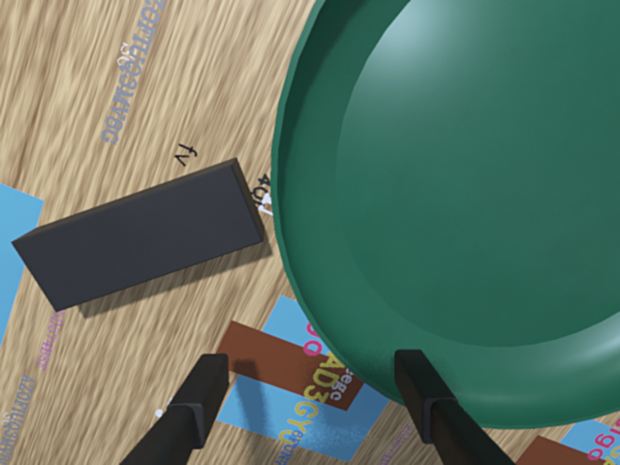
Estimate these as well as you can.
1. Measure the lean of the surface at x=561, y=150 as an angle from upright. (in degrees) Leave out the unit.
90
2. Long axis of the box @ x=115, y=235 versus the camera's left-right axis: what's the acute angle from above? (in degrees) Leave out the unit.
19
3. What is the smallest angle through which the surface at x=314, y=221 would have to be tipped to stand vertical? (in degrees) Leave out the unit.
59
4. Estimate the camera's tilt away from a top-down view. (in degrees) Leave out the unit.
20
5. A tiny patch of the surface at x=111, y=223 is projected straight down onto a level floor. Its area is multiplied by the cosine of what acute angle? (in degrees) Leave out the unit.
0
